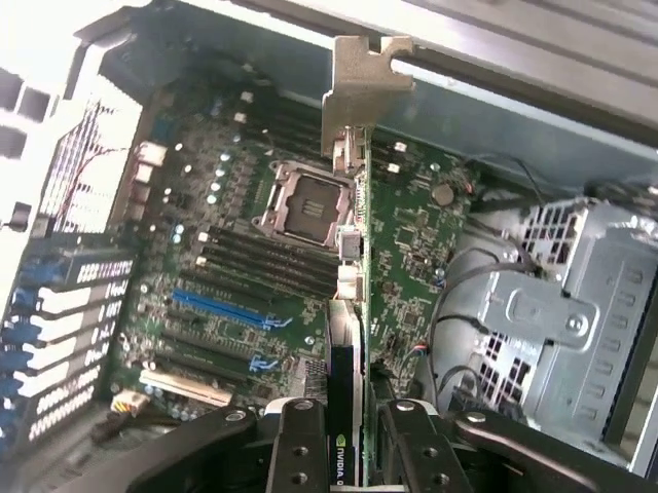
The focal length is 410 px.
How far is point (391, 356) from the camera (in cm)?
39.1
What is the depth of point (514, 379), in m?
0.338
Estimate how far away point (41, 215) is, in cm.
24.0
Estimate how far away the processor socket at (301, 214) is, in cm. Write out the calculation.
Physical span ≈ 7.3 cm
Opposite edges: (293, 242), (317, 168)
Span in the image = √((317 − 293)² + (242 − 168)²) = 78 px
Depth = focal length × physical span / span in the image = 410 × 7.3 / 78 = 38.4 cm
